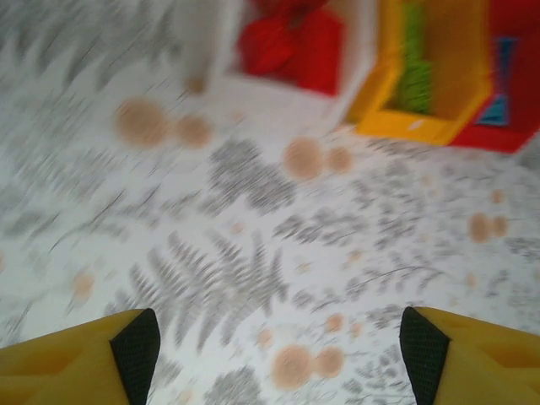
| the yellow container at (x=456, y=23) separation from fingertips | 372 mm |
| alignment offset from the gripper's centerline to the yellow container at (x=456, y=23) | right: 185 mm, up: 92 mm |
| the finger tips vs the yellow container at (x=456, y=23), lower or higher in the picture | lower |
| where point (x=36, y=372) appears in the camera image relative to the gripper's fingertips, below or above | below |
